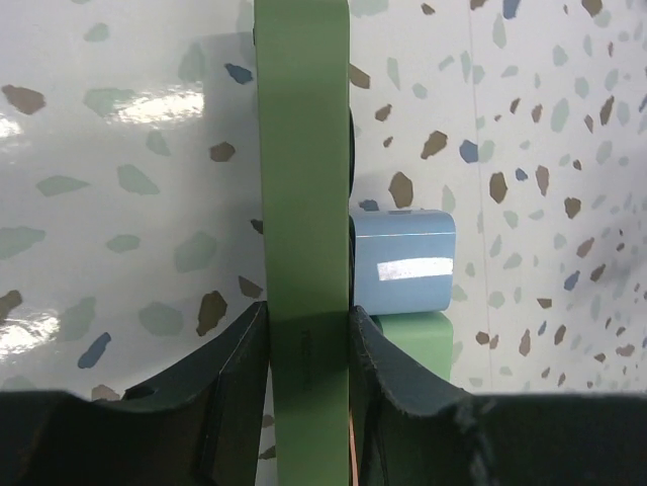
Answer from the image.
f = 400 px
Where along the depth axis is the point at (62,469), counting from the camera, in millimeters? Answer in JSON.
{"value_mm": 38}

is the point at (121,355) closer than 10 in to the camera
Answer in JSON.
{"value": true}

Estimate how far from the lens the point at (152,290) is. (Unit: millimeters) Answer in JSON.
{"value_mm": 158}

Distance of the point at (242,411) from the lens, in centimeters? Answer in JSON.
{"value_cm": 9.9}

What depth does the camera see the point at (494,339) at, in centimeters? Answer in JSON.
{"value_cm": 26.2}

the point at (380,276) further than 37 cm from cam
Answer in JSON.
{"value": false}

